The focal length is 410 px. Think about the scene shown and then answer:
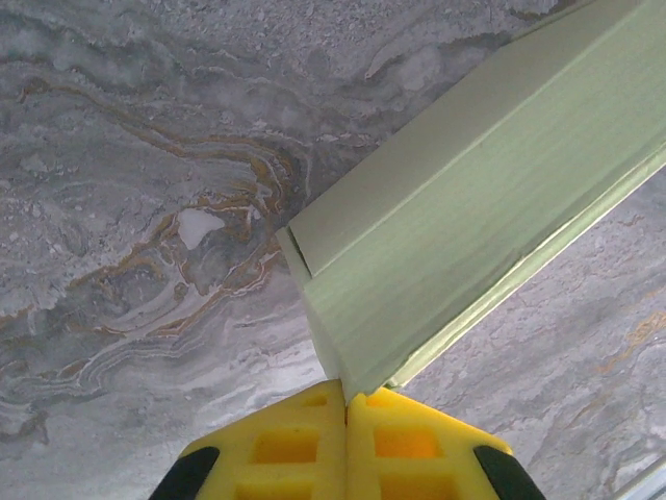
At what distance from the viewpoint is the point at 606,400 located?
0.25m

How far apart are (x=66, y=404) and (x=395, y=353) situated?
20.0 cm

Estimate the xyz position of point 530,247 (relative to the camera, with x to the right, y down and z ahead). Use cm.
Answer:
(4.0, -0.1, 8.5)

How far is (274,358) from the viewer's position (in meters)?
0.21

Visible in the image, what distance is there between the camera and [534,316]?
0.23 metres

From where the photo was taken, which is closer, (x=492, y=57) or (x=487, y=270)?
(x=487, y=270)

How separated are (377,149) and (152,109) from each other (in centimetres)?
10.7

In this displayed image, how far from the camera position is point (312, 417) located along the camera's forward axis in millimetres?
73

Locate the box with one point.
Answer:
(468, 208)

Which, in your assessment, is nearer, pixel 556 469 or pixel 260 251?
pixel 260 251

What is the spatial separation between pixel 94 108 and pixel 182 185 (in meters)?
0.05

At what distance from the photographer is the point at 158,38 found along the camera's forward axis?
0.18 metres

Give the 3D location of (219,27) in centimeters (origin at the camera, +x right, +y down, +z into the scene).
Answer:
(-5.4, -10.2, 18.5)

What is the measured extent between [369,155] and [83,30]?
139mm

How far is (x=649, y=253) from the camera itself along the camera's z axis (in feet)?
0.78

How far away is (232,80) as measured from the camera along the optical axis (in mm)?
190

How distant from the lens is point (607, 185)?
0.09 meters

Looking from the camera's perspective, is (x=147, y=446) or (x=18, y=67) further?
(x=147, y=446)
